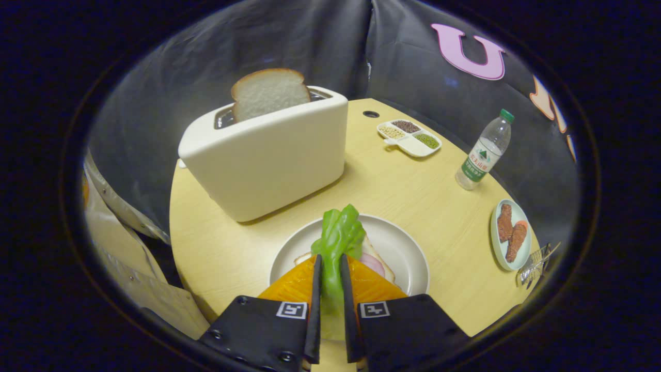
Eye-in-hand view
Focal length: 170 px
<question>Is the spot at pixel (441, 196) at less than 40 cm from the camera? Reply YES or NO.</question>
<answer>YES</answer>
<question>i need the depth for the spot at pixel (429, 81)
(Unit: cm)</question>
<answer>around 40.3 cm</answer>
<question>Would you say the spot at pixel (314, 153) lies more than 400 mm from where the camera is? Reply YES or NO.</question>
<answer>NO</answer>
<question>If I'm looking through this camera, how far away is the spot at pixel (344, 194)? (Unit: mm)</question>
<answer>around 289 mm</answer>
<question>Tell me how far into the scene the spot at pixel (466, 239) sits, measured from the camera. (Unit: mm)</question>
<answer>around 232 mm</answer>
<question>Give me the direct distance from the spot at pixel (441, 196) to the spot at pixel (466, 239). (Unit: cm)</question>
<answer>around 11.4 cm</answer>
